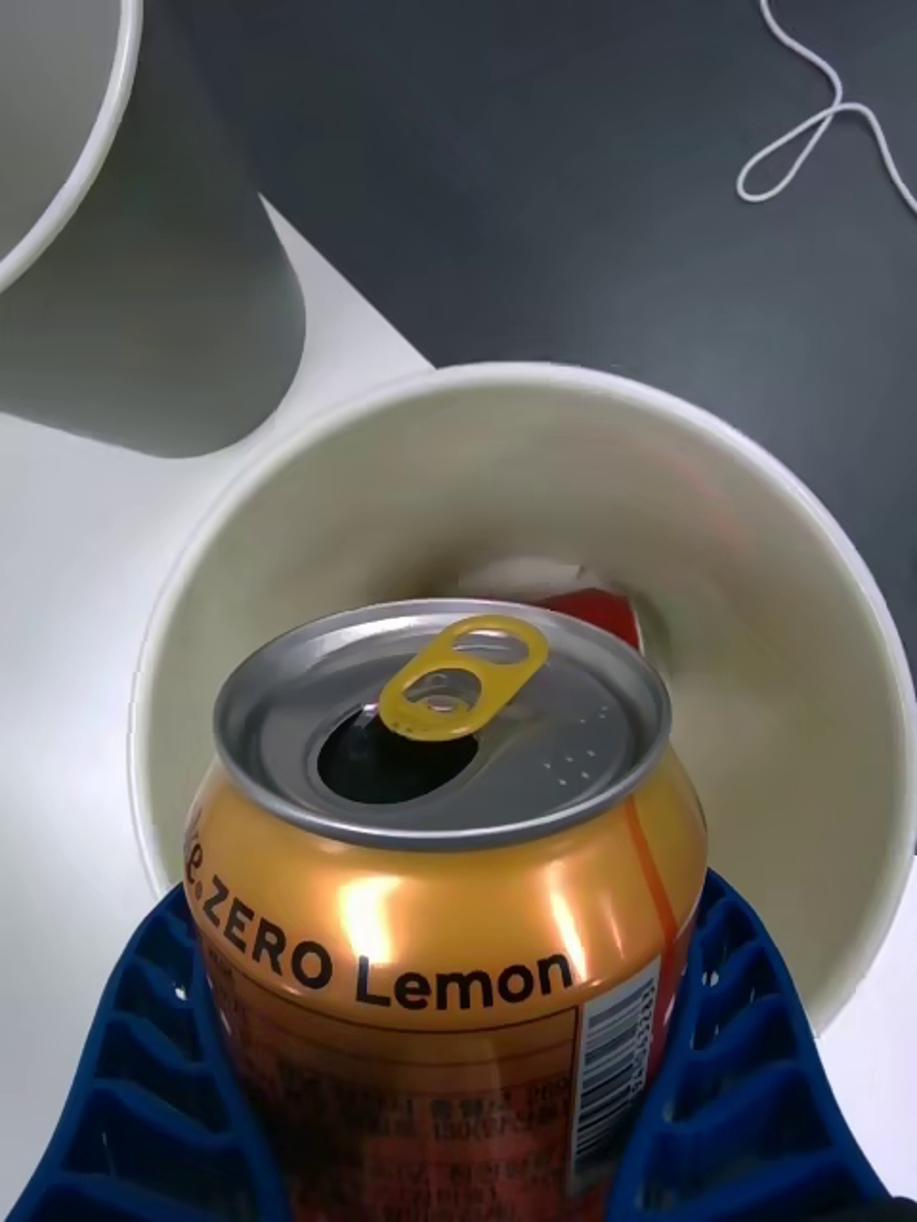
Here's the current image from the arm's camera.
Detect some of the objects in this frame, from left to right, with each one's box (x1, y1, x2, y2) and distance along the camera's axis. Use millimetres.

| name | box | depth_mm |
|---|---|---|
| gray bin | [0, 0, 306, 456] | 291 |
| white bin | [130, 365, 917, 1031] | 257 |

